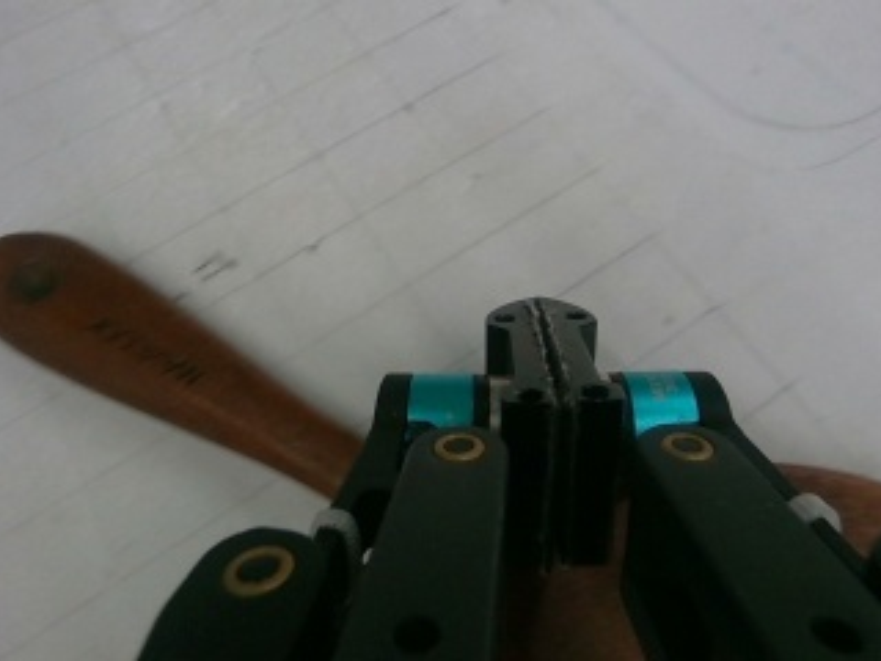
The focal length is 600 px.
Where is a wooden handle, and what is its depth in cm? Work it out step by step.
Position in the image: (61, 301)
Edges: (137, 407), (189, 319)
Span in the image = √((189 − 137)² + (407 − 319)²) = 102 px
Physical span ≈ 1.9 cm
Distance from the camera = focal length × physical span / span in the image = 600 × 1.9 / 102 = 11.2 cm
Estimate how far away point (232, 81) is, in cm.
14.3
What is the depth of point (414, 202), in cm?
12.8
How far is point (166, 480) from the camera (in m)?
0.110
